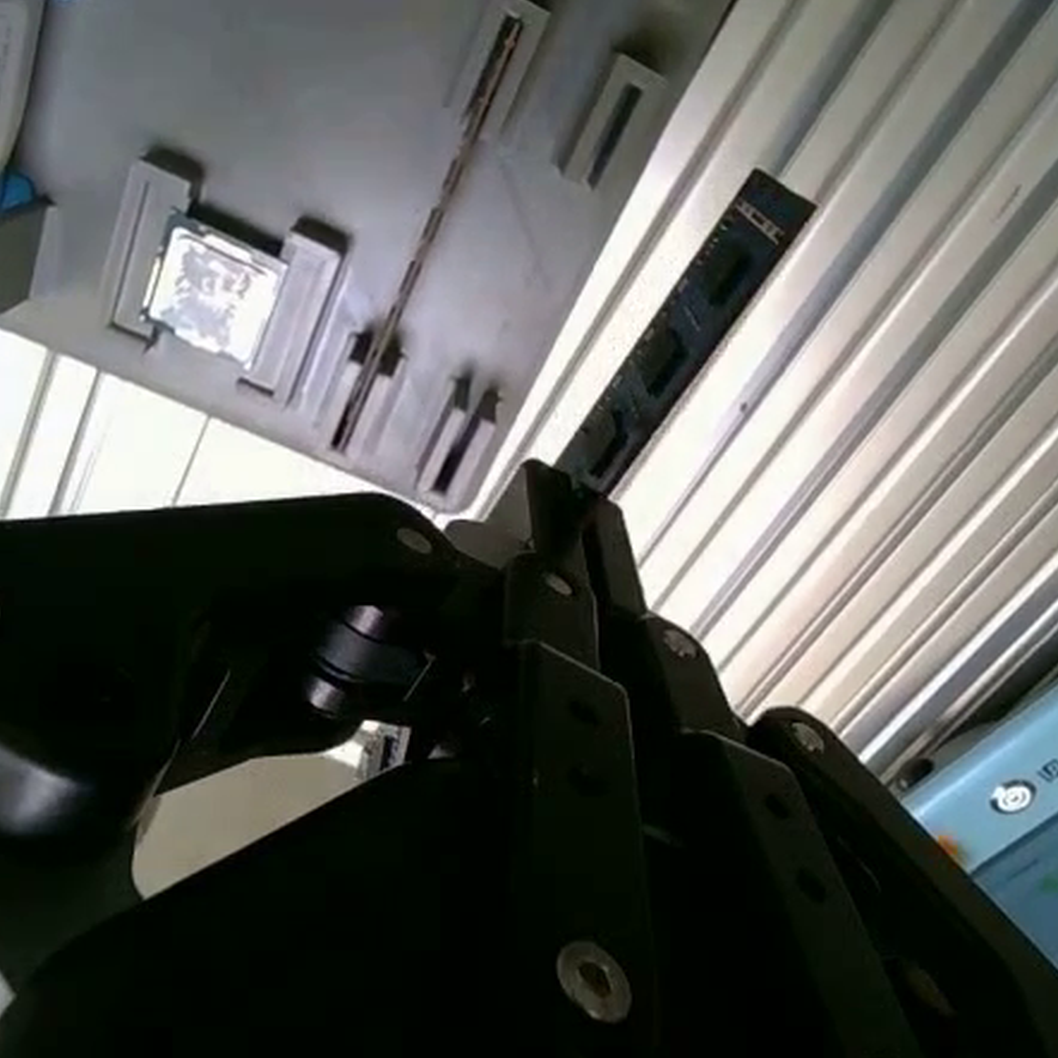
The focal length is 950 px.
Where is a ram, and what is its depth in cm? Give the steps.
Location: (690, 317)
Edges: (580, 480), (785, 188)
Apparent size = √((785 − 580)² + (480 − 188)²) = 357 px
Physical size ≈ 5.3 cm
Distance from the camera = focal length × physical size / apparent size = 950 × 5.3 / 357 = 14.1 cm
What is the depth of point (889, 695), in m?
0.389
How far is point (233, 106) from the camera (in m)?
0.274
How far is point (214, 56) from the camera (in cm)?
26.7
